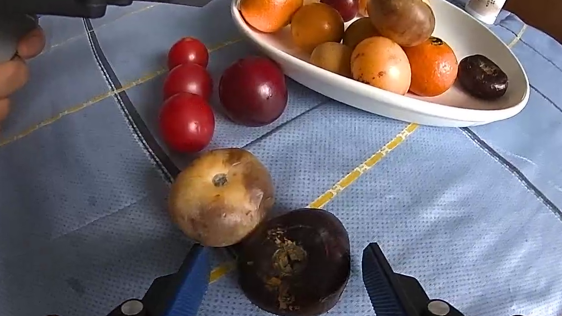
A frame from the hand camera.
Would the white oval plate at (461, 30) get closer to the centre if the camera's view shifted right?

yes

If you swept your gaze across the photo from one side edge to the other, which edge, left or right, should you start from to reach the white oval plate at (461, 30) as early as possible?

right

